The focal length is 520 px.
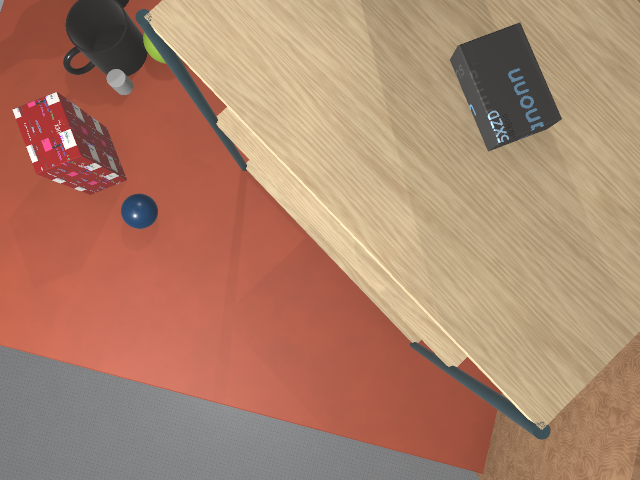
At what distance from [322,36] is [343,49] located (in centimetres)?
1.7

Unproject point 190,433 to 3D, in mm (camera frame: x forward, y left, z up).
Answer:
(1642, 410, -613)

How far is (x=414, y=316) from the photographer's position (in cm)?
57.4

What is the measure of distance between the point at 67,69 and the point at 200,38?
539 mm

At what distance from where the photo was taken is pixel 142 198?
0.786 metres

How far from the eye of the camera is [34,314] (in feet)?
2.685

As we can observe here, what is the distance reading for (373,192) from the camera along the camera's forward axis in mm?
352

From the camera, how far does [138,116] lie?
844mm

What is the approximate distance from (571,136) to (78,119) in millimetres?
635

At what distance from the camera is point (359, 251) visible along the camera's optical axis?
58.0cm

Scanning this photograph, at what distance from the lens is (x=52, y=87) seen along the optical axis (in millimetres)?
849

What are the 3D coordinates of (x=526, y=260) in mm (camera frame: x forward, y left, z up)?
(348, -139, -14)

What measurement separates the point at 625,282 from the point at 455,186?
0.425ft

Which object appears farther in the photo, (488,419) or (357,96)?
(488,419)

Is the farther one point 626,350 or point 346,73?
point 626,350

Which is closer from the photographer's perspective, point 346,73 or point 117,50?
point 346,73

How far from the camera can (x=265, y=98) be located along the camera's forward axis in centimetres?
35.8

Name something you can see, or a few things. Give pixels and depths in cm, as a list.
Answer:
- cylinder (120, 82): 81.3 cm
- box (504, 86): 33.4 cm
